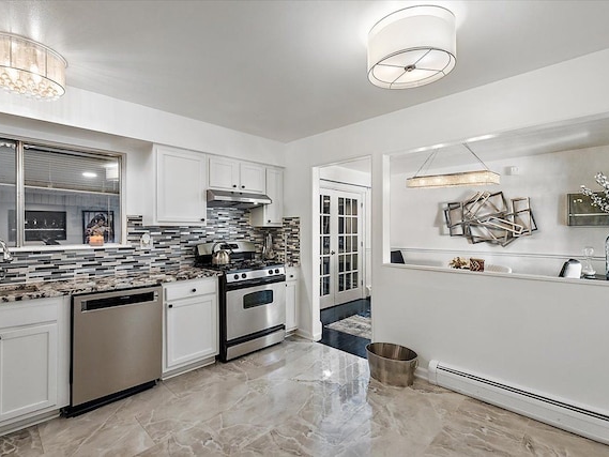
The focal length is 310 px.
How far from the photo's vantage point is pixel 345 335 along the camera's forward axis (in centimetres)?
392

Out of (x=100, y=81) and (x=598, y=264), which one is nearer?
(x=100, y=81)

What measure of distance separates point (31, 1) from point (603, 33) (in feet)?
10.2

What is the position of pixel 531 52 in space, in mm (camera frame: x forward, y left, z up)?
(2057, -1468, 1138)

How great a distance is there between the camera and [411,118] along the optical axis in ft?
9.55

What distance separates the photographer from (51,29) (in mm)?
1716

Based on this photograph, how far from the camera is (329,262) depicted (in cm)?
512

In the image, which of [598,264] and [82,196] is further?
[598,264]

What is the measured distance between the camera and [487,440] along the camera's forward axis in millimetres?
2000

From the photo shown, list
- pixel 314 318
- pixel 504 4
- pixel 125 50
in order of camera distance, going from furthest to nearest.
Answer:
pixel 314 318 > pixel 125 50 > pixel 504 4

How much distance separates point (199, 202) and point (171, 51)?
158 cm

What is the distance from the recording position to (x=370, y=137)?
3224 mm

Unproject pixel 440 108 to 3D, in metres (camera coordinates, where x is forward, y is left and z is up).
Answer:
(2.72, -1.17, 1.04)

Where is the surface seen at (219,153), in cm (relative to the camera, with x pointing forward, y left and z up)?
(342, 94, 83)

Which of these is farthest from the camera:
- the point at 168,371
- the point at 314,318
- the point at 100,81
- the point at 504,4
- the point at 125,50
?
the point at 314,318

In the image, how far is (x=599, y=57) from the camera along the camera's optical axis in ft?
6.72

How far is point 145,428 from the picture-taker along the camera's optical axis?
207 cm

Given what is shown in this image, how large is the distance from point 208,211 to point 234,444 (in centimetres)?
246

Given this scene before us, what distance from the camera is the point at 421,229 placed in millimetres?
5545

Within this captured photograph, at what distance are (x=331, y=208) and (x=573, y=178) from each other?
3242 mm

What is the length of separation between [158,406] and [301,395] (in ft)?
3.59

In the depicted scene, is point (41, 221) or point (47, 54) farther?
point (41, 221)

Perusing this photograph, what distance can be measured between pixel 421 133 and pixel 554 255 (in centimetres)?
297
